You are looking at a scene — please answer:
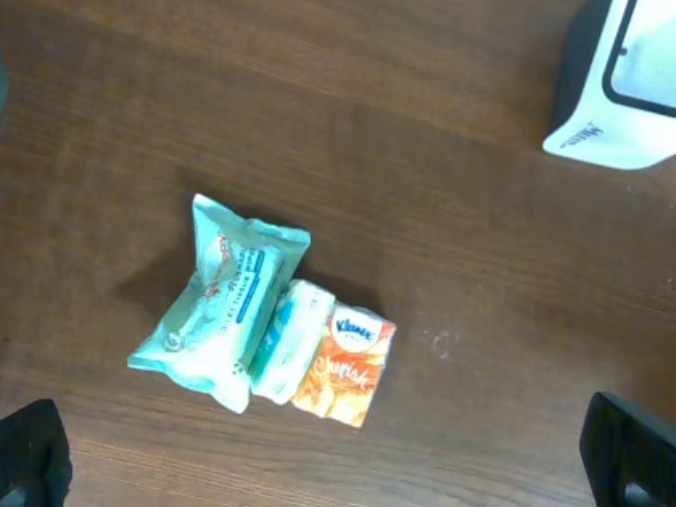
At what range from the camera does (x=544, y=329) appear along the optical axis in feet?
1.324

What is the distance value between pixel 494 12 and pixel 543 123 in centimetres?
9.6

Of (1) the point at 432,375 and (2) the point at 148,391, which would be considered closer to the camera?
(2) the point at 148,391

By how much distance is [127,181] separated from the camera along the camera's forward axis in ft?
1.182

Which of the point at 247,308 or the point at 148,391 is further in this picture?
the point at 148,391

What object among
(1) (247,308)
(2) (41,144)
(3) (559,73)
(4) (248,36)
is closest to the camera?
(1) (247,308)

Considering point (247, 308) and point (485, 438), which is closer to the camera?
point (247, 308)

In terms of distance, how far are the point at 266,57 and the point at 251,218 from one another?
119mm

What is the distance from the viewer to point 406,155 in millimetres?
392

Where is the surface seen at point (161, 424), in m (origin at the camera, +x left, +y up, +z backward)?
(0.121, -0.117, -0.358)

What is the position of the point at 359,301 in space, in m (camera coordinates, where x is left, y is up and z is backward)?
(-0.016, -0.035, -0.383)

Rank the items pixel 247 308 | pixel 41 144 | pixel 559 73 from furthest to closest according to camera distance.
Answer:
pixel 559 73 → pixel 41 144 → pixel 247 308

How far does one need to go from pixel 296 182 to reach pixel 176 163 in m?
0.086

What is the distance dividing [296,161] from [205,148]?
6.6 centimetres

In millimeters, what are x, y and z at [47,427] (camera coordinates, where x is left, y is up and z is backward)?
(50, -30, -89)

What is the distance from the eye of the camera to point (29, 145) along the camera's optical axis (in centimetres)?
35.1

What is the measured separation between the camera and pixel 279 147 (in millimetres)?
378

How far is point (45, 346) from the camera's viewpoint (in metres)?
0.348

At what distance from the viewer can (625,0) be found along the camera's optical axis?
333mm

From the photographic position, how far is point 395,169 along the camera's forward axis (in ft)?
1.281

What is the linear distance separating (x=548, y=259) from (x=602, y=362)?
9.2cm

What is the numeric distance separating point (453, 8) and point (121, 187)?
28.4cm

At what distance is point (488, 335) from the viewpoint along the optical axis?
1.301ft
